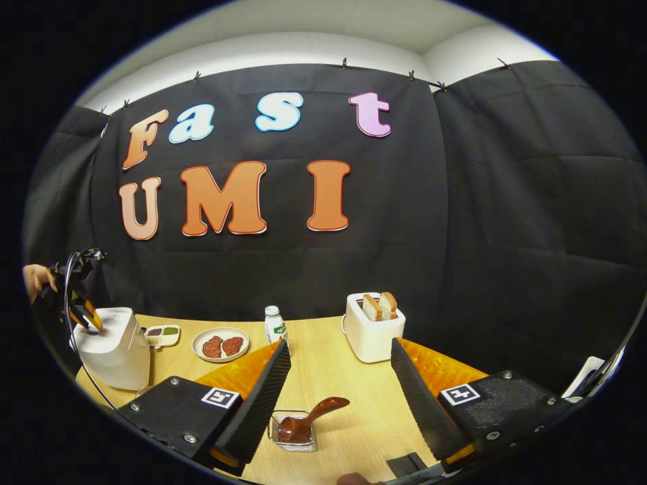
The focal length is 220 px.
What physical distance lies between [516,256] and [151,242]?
1.445 meters

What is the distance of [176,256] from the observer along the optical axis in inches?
30.18

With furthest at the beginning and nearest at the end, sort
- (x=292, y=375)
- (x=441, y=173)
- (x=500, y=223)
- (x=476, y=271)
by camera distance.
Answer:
(x=441, y=173) → (x=476, y=271) → (x=500, y=223) → (x=292, y=375)

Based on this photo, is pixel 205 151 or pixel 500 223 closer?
pixel 500 223

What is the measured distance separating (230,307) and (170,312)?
1.233 ft

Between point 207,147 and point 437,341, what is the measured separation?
139.7cm

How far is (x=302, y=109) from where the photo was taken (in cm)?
73.1

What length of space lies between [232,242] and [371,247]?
54.9 centimetres

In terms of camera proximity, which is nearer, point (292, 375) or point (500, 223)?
point (292, 375)

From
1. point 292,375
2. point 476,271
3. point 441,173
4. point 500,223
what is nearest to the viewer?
point 292,375

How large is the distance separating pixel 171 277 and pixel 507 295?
1.358m

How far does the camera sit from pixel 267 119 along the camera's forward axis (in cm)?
71.9

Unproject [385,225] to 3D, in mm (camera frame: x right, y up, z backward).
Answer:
(249, 79, -838)

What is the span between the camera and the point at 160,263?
0.763 meters

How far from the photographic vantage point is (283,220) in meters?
0.796

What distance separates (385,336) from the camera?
1.556ft

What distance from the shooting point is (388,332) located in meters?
0.473

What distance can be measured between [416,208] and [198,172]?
2.986ft

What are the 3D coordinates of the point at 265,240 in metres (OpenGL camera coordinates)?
(-0.222, 0.011, -0.801)

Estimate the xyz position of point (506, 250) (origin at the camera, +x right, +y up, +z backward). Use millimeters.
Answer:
(642, -26, -558)

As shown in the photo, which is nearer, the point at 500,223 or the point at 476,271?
the point at 500,223

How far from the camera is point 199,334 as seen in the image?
597mm

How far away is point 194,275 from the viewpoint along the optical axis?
79.5 cm
